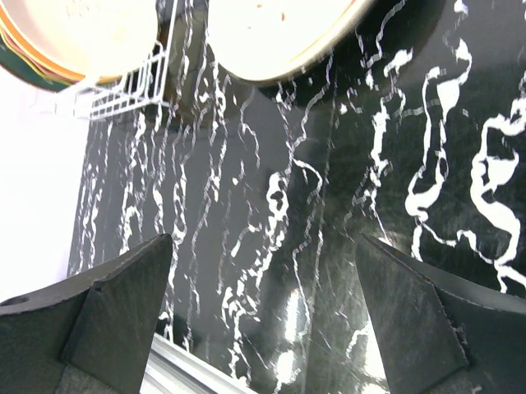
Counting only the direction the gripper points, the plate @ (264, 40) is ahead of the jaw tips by 20.4 cm.
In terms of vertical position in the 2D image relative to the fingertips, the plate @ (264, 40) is further up.
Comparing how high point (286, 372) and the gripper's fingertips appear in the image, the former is lower.
